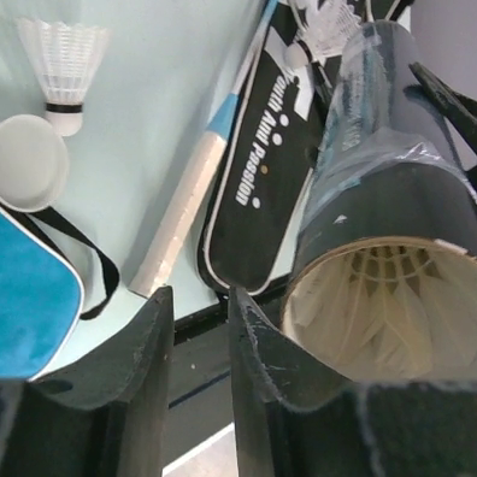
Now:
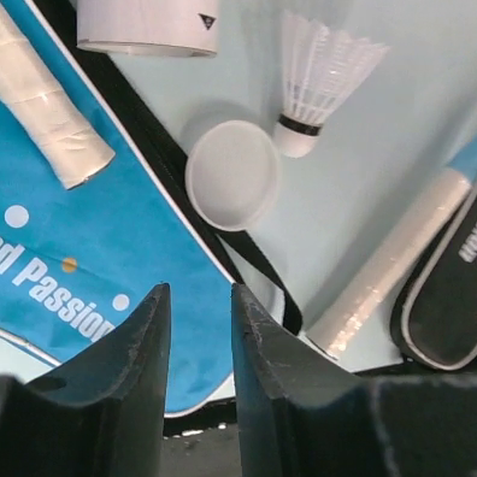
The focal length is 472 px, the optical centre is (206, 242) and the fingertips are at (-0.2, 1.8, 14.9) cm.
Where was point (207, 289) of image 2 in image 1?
[27, 259]
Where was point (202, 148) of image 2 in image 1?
out of view
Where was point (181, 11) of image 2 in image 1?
out of view
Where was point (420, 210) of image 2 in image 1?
[194, 166]
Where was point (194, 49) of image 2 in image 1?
out of view
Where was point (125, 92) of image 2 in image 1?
out of view
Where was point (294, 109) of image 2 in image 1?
[51, 94]
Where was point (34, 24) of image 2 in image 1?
out of view
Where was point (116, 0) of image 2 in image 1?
out of view
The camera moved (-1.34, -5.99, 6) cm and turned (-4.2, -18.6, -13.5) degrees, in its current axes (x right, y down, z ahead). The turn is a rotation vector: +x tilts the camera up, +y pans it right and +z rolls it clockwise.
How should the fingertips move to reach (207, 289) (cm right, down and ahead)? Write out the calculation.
Match in image 1: (27, 259)
Lens distortion: small
Corrected for the turn = (27, 259) rotated by (4.2, 18.6, 13.5) degrees = (191, 202)
Disparity in y = 202 − 289 = -87 px
Pixels from centre = 202 − 242 = -40 px
Depth = (focal length × move down − pixels from centre × move ahead) ÷ disparity = (472 × (-5.99) − (-40) × 6) ÷ (-87) = (-2827.28 − (-240)) ÷ (-87) = -2587.28 ÷ (-87) = 29.7 cm
Right of the camera = (x − centre x) × depth ÷ focal length = (207 − 206) × 29.7 ÷ 472 = 0.1 cm
Down from the camera = (y − centre y) × depth ÷ focal length = (289 − 242) × 29.7 ÷ 472 = 3.0 cm
Offset = (right, down, depth) − fingertips = (0.1, 3.0, 29.7) − (-0.2, 1.8, 14.9) = (0.3, 1.2, 14.8) cm
Is that point where the fingertips would close? no
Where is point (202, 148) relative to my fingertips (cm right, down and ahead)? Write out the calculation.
Match in image 1: out of view, so can't triangulate
Estimated depth ≈ 28.2 cm
Right of the camera = (x − centre x) × depth ÷ focal length = (202 − 206) × 28.2 ÷ 472 = -0.2 cm
Down from the camera = (y − centre y) × depth ÷ focal length = (148 − 242) × 28.2 ÷ 472 = -5.6 cm
Offset = (right, down, depth) − fingertips = (-0.2, -5.6, 28.2) − (-0.2, 1.8, 14.9) = (0.0, -7.4, 13.3) cm
Is that point where the fingertips would close? no
